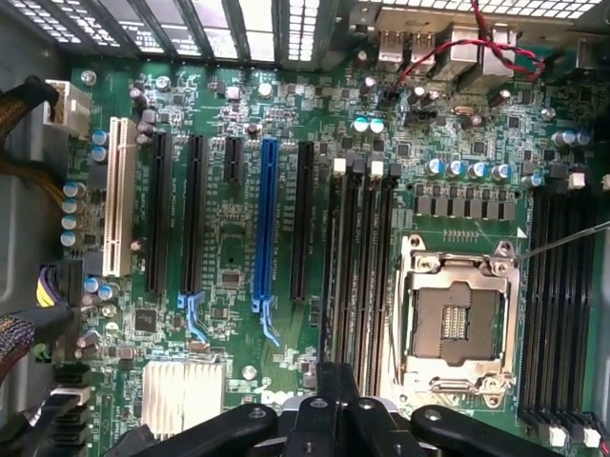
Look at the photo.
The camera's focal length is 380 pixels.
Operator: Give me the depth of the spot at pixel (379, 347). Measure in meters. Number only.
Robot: 0.221
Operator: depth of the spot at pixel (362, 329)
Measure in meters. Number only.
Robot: 0.220
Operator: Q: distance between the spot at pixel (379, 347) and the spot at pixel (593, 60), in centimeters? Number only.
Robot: 19.8
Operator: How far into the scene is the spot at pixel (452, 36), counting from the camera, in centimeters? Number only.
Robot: 19.4
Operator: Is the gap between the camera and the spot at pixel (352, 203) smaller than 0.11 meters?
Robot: Nope
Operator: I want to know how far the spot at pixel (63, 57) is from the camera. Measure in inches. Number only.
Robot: 8.2
